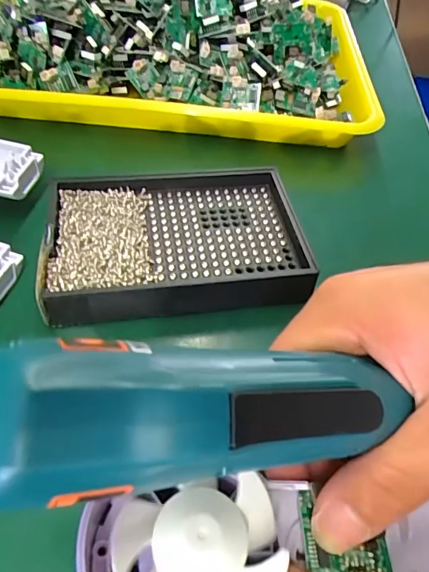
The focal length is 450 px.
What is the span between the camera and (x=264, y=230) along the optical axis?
258 millimetres

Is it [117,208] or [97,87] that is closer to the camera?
[117,208]

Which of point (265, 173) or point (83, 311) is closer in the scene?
point (83, 311)

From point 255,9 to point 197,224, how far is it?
0.730 feet

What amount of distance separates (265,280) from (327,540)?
117 mm

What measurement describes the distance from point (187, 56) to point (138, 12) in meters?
0.06

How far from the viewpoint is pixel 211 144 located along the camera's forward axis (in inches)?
13.40

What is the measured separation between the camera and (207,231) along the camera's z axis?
0.25 metres

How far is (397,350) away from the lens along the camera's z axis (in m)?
0.14

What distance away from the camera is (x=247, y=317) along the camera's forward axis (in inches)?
9.45

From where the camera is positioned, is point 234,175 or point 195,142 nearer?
point 234,175

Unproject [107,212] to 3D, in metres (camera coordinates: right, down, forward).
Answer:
(-0.061, -0.041, 0.253)

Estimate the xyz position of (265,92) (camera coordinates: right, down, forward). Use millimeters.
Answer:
(40, -150, 347)

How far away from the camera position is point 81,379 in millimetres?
93

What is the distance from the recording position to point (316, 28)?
0.39 m

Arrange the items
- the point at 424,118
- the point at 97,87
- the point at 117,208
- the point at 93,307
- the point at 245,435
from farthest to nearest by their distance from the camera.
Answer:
1. the point at 424,118
2. the point at 97,87
3. the point at 117,208
4. the point at 93,307
5. the point at 245,435

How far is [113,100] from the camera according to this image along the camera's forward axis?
30.1 centimetres

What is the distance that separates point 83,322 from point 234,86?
0.21 meters

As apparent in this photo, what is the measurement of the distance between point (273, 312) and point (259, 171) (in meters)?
0.09

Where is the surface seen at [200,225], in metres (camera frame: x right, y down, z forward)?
(-0.008, -0.035, 0.257)

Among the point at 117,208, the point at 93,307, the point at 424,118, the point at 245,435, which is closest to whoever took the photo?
the point at 245,435

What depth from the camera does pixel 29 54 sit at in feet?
1.07

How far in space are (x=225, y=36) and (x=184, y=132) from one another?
0.08m
